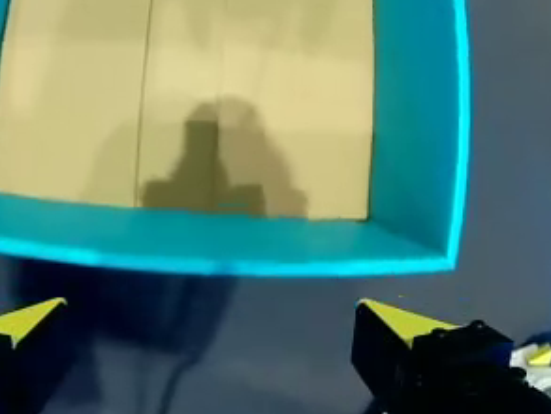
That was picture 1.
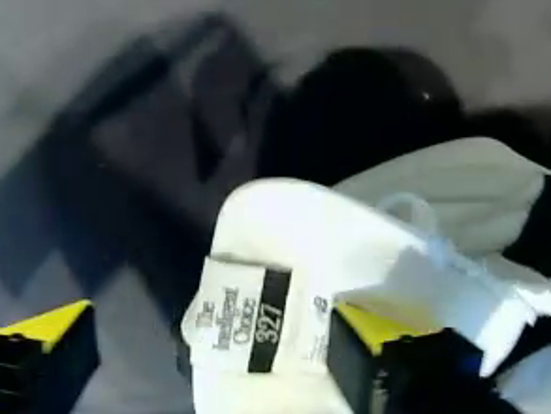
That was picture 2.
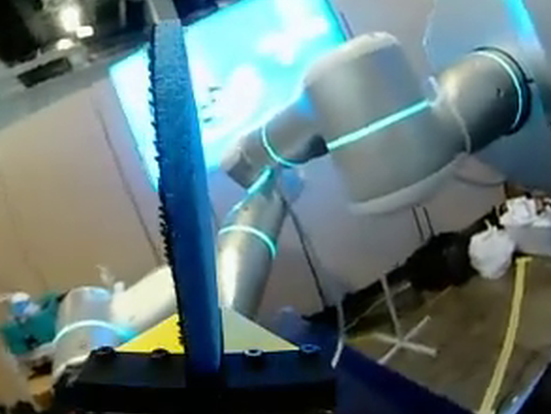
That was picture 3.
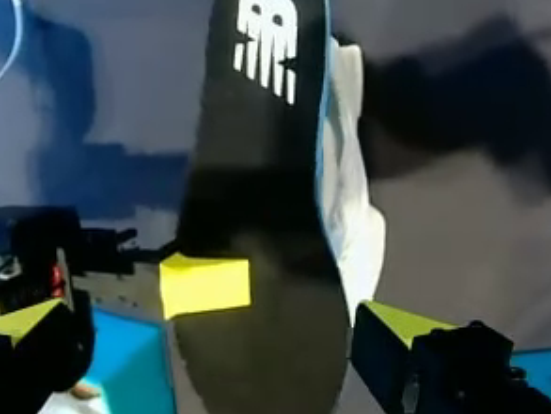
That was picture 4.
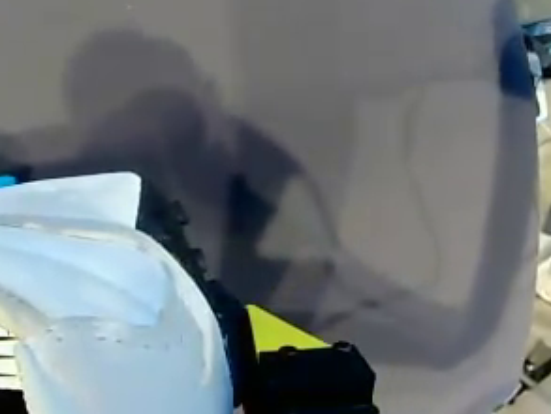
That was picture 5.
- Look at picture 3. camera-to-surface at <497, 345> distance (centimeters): 154.4
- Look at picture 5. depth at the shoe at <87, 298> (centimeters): 7.0
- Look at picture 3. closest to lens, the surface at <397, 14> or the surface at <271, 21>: surface at <271, 21>
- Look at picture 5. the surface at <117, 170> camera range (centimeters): 34.0
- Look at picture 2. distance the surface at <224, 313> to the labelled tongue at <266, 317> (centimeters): 1.3
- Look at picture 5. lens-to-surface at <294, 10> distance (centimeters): 35.2
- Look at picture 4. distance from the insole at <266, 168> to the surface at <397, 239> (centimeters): 26.5
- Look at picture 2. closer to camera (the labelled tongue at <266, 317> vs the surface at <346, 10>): labelled tongue at <266, 317>
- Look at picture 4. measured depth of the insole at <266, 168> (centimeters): 17.3
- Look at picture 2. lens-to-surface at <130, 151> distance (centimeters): 17.3
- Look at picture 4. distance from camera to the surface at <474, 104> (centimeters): 34.3
